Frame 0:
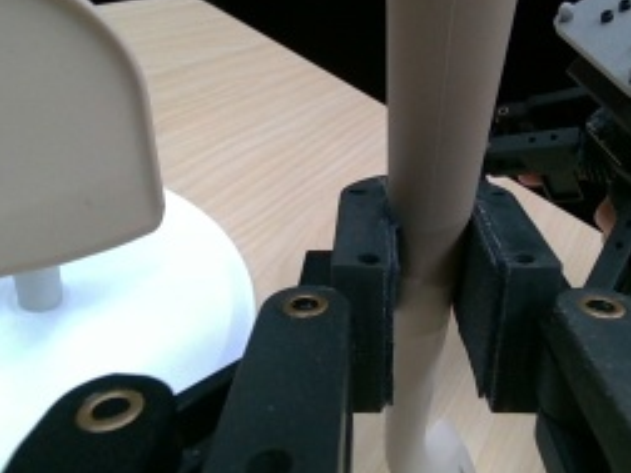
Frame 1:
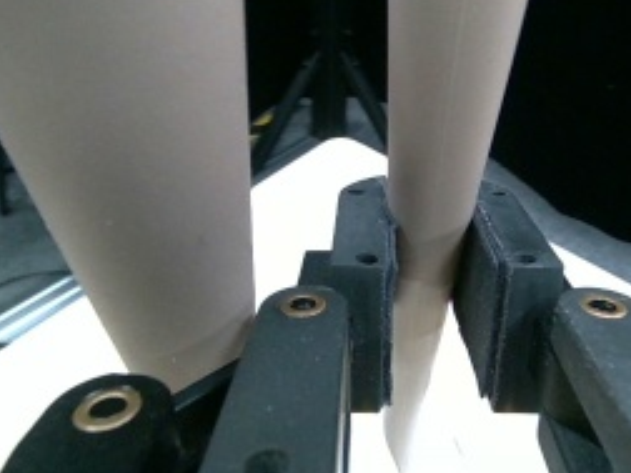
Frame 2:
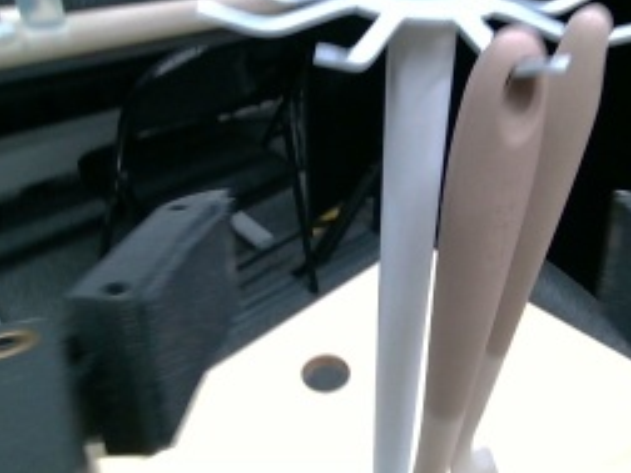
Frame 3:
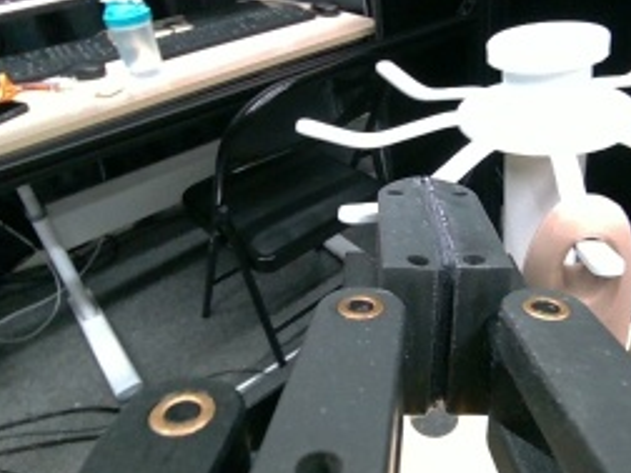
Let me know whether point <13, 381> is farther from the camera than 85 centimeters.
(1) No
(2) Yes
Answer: 2
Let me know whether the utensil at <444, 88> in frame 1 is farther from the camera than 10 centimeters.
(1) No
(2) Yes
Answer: 1
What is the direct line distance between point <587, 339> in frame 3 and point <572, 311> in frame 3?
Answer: 0.7 centimeters
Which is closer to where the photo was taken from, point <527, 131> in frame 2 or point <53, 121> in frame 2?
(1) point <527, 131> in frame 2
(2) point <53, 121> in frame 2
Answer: 1
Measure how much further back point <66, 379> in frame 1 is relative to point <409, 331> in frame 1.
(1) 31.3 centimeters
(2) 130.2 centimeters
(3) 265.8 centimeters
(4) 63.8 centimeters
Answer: 1
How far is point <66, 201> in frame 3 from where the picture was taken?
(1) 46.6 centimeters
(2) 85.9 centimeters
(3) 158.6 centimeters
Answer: 3
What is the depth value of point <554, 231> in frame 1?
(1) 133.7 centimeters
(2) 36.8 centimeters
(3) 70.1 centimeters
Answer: 1
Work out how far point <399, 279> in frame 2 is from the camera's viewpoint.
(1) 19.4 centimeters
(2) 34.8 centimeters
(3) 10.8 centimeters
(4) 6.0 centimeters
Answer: 1
